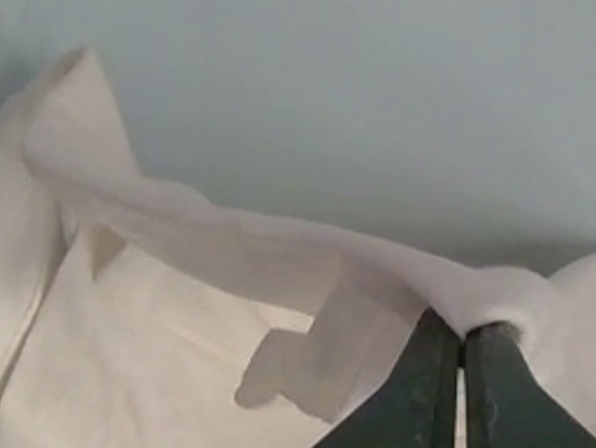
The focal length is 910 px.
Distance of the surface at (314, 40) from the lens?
approximately 49.0 cm
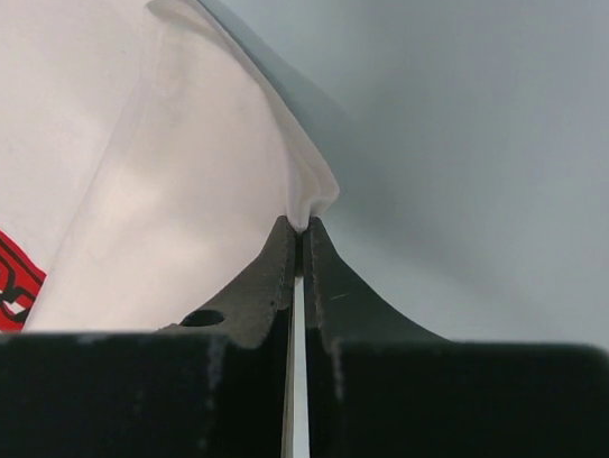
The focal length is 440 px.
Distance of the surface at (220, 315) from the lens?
approximately 9.0 cm
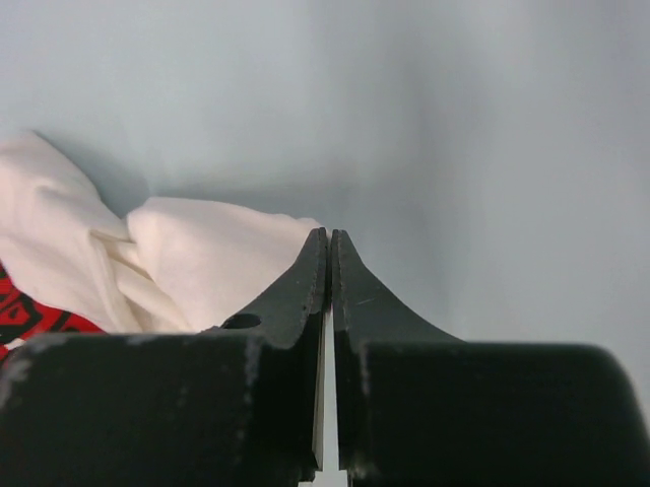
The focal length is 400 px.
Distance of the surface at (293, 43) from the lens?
approximately 19.0 cm
